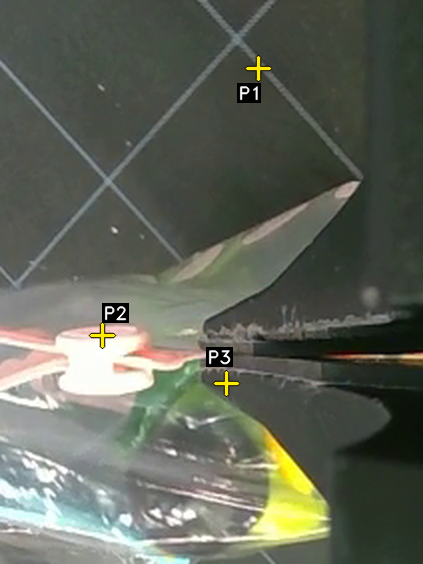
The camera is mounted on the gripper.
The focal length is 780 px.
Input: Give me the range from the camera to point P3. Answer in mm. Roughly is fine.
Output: 125 mm
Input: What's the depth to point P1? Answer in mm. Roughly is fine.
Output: 366 mm
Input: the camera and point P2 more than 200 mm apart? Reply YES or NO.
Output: NO
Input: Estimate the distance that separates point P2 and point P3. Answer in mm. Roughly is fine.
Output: 22 mm
